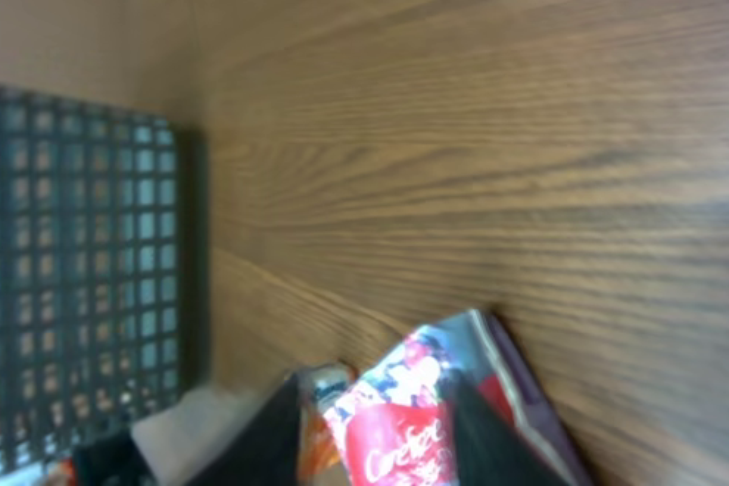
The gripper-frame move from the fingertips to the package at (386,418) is 0.01 m right, 0.13 m down and 0.12 m forward.
